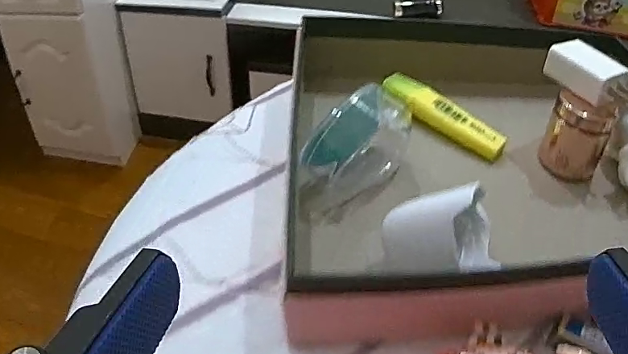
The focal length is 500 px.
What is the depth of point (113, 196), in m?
1.143
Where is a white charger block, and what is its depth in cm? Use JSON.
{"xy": [576, 64], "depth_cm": 31.3}
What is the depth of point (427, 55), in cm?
39.4
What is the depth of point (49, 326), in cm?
81.9
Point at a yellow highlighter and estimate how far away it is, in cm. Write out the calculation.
Pixel: (432, 108)
Edges: (385, 79), (501, 151)
Apparent span = √((501 - 385)² + (151 - 79)²) = 137 px
Actual span ≈ 10.1 cm
Depth = focal length · actual span / apparent span = 500 · 10.1 / 137 = 36.9 cm
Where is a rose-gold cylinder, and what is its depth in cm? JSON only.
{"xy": [576, 137], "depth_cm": 31.1}
